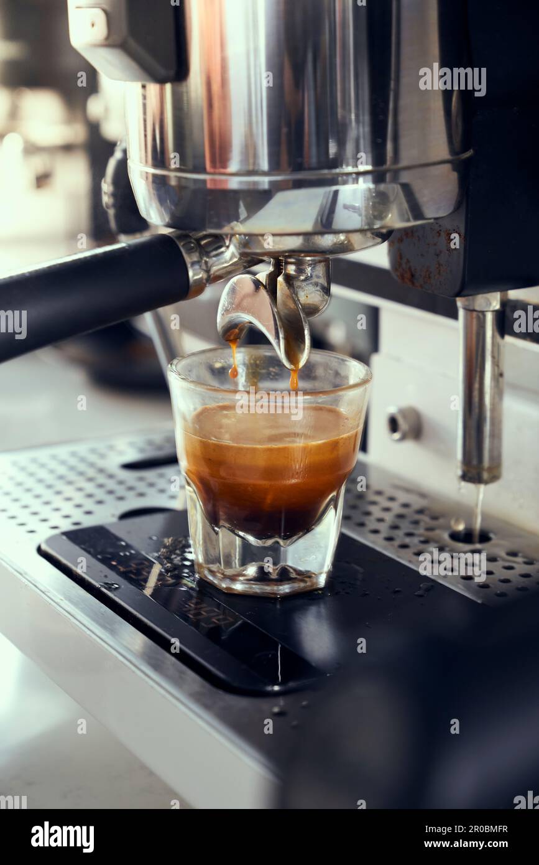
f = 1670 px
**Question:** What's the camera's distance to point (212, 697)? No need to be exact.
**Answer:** around 0.56 m

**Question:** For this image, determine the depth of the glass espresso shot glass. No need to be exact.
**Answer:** around 0.61 m

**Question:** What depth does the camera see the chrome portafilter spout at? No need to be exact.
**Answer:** around 0.57 m

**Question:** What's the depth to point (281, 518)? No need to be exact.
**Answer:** around 0.62 m

